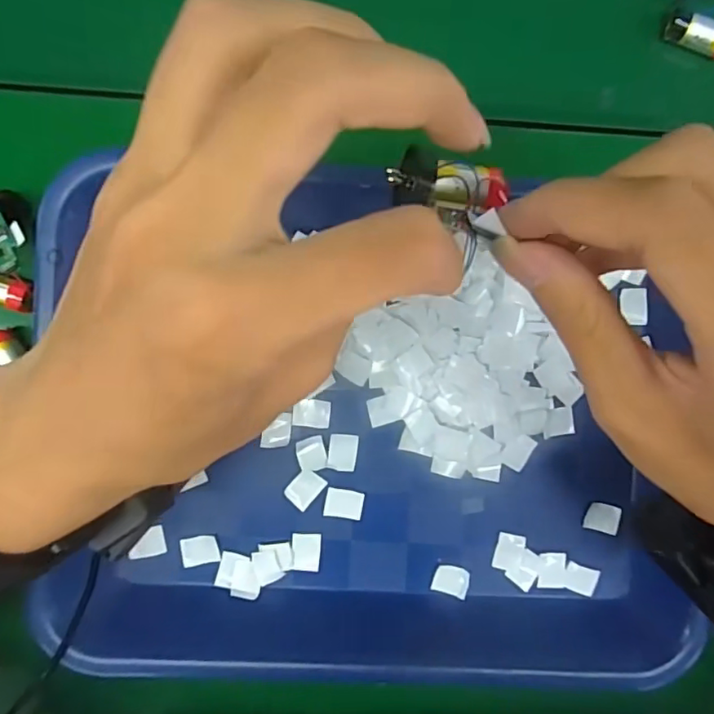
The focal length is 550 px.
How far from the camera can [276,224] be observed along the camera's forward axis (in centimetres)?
11.7

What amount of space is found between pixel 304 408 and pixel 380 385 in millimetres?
42

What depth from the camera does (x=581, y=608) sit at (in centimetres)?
30.6

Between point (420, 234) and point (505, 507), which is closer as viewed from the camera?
point (420, 234)

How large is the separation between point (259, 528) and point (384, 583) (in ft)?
0.247

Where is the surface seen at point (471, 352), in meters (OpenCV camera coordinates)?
(0.062, -0.002, 0.290)

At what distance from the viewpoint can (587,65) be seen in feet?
0.941

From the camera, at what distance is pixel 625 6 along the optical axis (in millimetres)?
278

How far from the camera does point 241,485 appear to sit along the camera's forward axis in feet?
1.000

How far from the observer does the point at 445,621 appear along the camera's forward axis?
31.7 centimetres

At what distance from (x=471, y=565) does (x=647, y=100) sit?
0.276 metres

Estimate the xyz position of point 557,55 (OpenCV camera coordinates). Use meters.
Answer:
(0.112, -0.167, 0.290)

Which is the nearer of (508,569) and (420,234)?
(420,234)

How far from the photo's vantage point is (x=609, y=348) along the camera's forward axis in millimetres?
150

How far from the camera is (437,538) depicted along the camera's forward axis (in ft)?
0.995

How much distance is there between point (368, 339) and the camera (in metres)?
0.291

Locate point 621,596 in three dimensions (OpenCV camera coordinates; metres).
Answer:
(0.147, 0.133, 0.296)

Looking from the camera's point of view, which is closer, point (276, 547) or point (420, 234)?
point (420, 234)

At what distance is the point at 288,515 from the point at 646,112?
0.296m

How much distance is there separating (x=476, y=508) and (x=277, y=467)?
0.364ft

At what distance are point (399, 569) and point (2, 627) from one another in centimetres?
19.7
